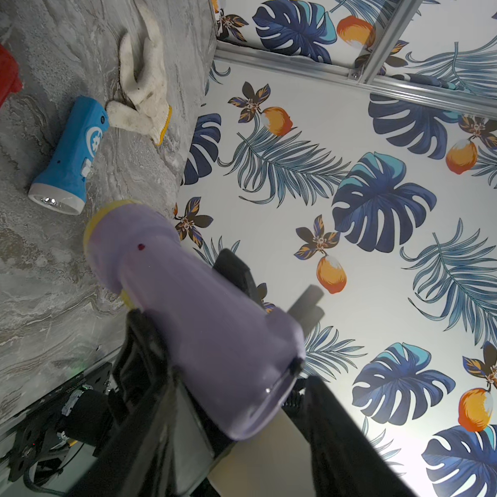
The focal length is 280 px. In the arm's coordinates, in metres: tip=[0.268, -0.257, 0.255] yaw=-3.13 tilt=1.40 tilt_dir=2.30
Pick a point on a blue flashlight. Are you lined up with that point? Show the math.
Blue flashlight: pixel (57, 190)
Where the gripper would land if lowered vertically: (241, 392)
Error right in the image ≈ 0.084 m (as if seen from straight overhead; perspective puts the point's pixel left of the landing spot)
Error up in the image ≈ -0.139 m (as if seen from straight overhead; perspective puts the point's pixel above the landing spot)
Image right, in the arm's axes = (cos(yaw), sin(yaw)) = (cos(-3.13), sin(-3.13)) = (-1.000, -0.012)
Image up, in the arm's axes = (-sin(yaw), cos(yaw)) = (0.012, -1.000)
Move = error right * image right + error up * image up = 0.084 * (-1.000, -0.012) + (-0.139) * (0.012, -1.000) = (-0.086, 0.138) m
New position = tip + move = (0.268, -0.257) + (-0.086, 0.138) = (0.182, -0.119) m
Distance to move = sqrt((-0.086)^2 + 0.138^2) = 0.163 m
Lined up (within 0.02 m)? 0.163 >= 0.02, so no
